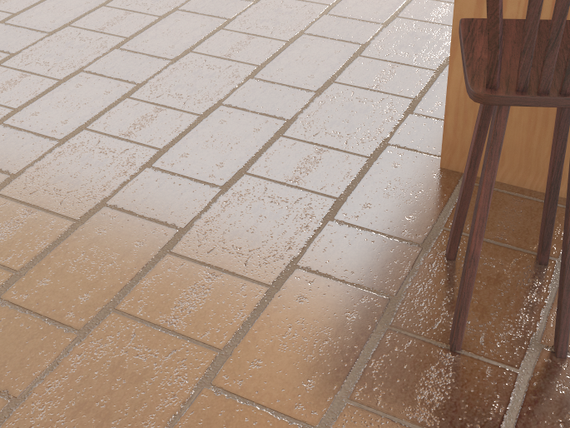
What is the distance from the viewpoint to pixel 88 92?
3524 mm

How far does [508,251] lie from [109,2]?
9.68 feet

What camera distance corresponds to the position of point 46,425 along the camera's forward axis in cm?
206

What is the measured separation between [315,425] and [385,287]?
0.56 m

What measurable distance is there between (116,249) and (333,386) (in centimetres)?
96

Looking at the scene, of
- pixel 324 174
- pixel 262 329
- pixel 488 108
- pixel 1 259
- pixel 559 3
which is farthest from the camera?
pixel 324 174

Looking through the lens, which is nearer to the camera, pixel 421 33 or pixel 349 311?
pixel 349 311

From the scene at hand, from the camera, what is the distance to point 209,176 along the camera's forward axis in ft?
9.63

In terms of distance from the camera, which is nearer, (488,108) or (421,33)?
(488,108)

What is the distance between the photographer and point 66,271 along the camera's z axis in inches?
100

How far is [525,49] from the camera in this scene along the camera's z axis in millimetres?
1571

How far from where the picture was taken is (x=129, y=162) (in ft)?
9.98

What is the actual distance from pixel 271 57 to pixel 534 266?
185 cm

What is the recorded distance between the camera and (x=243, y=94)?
344 cm

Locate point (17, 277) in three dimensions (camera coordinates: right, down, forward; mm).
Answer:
(-900, 213, 2536)

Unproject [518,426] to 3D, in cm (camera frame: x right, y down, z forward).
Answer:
(62, 57, 196)

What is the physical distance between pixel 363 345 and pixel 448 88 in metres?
1.04

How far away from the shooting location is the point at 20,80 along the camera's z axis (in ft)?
12.0

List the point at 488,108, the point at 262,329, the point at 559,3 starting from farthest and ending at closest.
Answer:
the point at 262,329
the point at 488,108
the point at 559,3

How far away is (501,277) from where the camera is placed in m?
2.40

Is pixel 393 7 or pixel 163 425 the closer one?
pixel 163 425

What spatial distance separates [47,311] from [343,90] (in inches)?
66.9

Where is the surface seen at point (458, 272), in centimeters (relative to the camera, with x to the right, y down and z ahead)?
(57, 19, 243)
